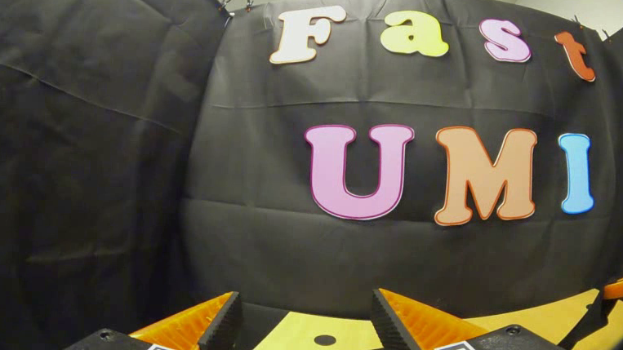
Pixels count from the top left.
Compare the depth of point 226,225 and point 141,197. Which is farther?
I think point 226,225.

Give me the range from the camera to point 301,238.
Approximately 718 mm.

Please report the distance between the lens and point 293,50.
833 mm from the camera.

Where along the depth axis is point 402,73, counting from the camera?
Point 402,73 sits about 698 mm away.

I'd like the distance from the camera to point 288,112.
The depth is 800 mm.

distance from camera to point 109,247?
I'd say 457 mm.

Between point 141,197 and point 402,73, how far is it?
It comes to 861 mm.

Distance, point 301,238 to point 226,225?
About 253 mm.

